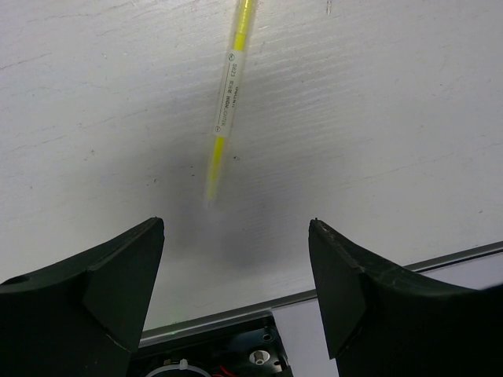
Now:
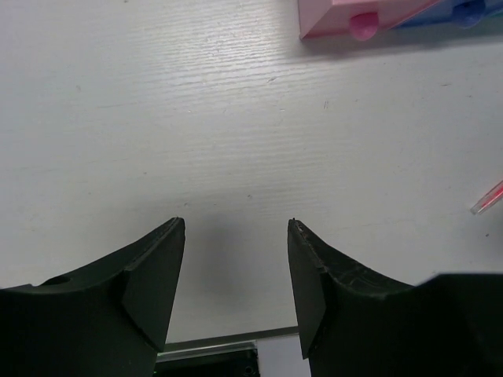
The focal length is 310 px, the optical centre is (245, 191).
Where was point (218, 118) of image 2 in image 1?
[171, 57]
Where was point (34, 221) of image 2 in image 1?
out of view
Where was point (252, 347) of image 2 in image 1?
[269, 314]
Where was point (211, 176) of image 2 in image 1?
[179, 140]
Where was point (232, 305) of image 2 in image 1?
[239, 279]
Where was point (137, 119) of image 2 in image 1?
[58, 80]
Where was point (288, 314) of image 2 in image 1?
[304, 278]
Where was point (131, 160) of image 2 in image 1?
[70, 138]
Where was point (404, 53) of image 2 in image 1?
out of view
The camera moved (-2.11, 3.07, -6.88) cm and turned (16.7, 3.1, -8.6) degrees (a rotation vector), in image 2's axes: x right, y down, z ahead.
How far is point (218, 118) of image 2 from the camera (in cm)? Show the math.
Same point in image 1: (171, 57)
Lens distortion: small
Corrected for the turn = (171, 57) rotated by (-16.7, -3.1, 8.6) degrees = (173, 144)
Parallax in x = 173 - 218 = -45 px
Pixels from centre = 173 - 245 = -72 px
Depth = (focal length * move right - pixels from centre * move ahead) / parallax = (310 * (-2.11) - (-72) * (-6.88)) / (-45) = (-654.1 - 495.36) / (-45) = -1149.46 / (-45) = 25.5 cm
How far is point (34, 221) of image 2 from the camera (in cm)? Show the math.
Same point in image 1: out of view, so can't triangulate
Depth ~ 26.0 cm
